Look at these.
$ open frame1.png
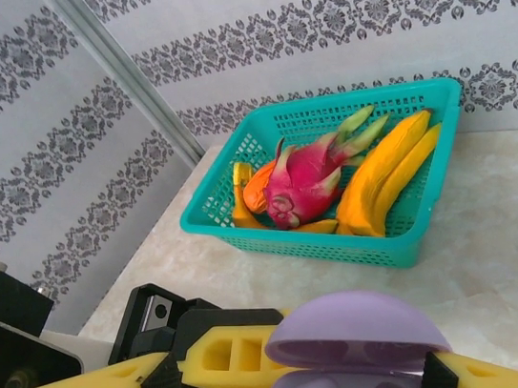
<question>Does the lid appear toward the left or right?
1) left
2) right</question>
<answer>2)</answer>
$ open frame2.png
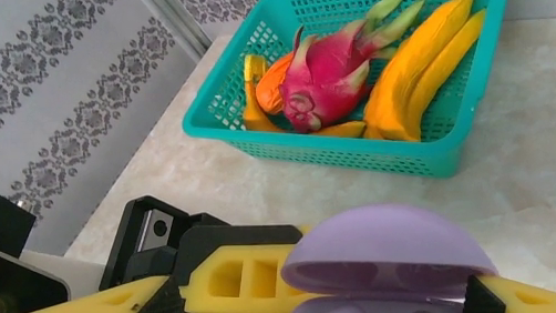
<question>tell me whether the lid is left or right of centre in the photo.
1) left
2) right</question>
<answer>2)</answer>
